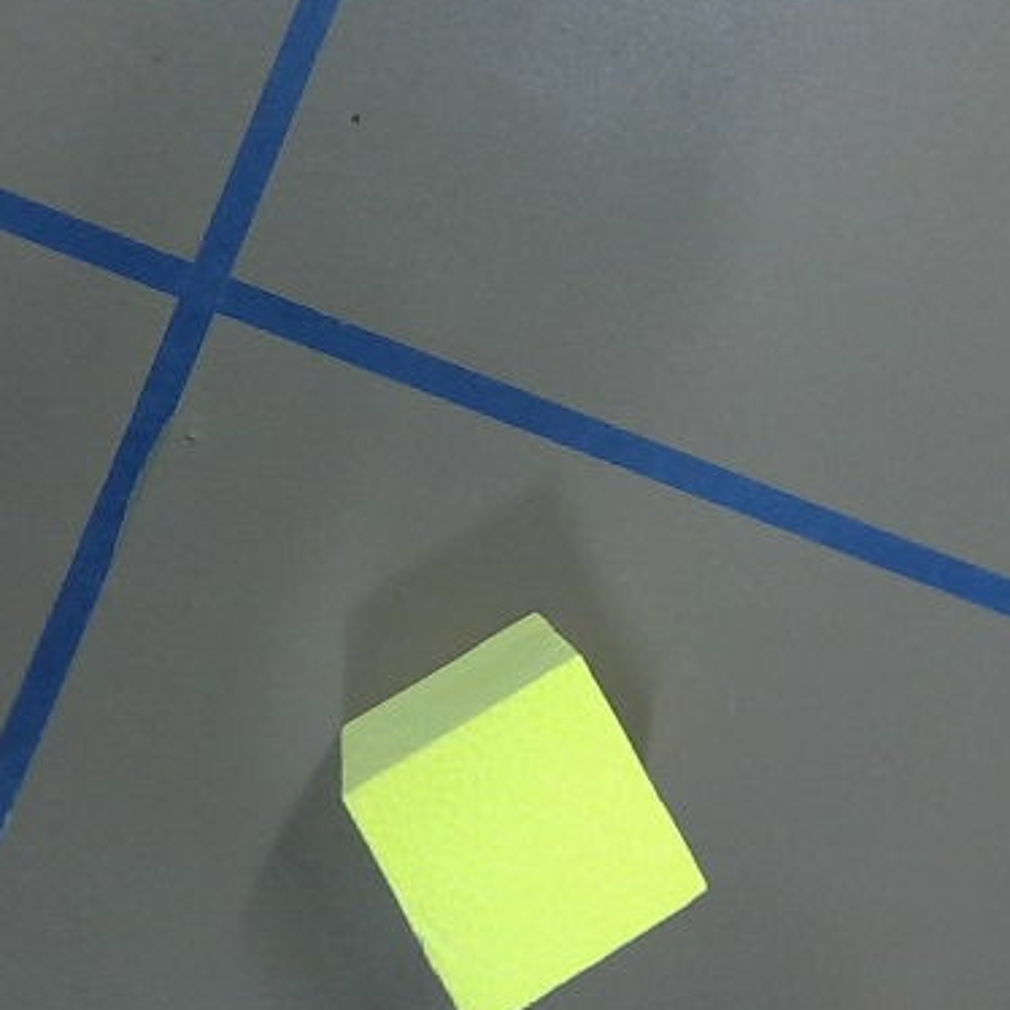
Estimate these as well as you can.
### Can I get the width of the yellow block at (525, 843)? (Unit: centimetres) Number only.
5.7

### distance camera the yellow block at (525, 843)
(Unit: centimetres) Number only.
25.6

